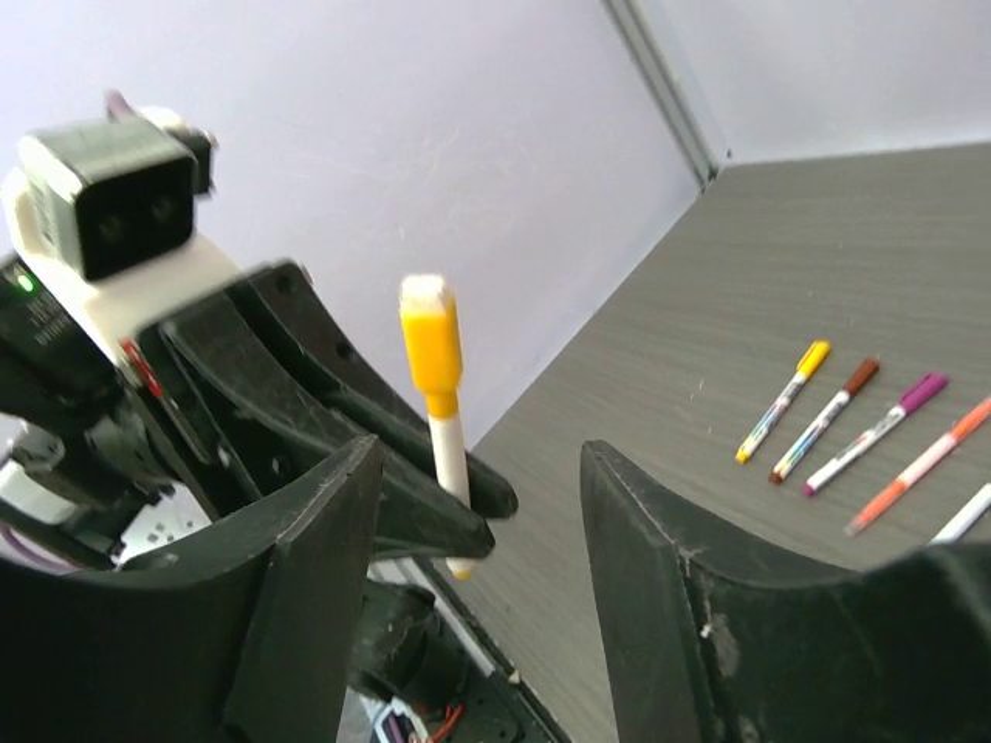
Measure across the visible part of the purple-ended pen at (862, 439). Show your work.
True size ≈ 13.9 cm
Edge pixels: (803, 489), (942, 375)
Size in the image = sqrt((942 - 803)^2 + (489 - 375)^2) = 180 px
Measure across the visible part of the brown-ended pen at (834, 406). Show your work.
True size ≈ 14.1 cm
Edge pixels: (770, 481), (876, 359)
Size in the image = sqrt((876 - 770)^2 + (481 - 359)^2) = 162 px
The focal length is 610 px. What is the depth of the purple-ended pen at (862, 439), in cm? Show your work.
Depth = focal length * true size / size in the image = 610 * 13.9 / 180 = 47.1 cm
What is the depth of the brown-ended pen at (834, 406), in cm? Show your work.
Depth = focal length * true size / size in the image = 610 * 14.1 / 162 = 53.1 cm
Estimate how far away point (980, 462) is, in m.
0.421
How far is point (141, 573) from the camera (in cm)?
6.5
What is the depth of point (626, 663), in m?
0.100
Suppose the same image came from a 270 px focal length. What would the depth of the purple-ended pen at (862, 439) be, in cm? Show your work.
Depth = focal length * true size / size in the image = 270 * 13.9 / 180 = 20.9 cm
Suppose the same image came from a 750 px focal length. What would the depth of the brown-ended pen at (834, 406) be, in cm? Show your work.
Depth = focal length * true size / size in the image = 750 * 14.1 / 162 = 65.3 cm
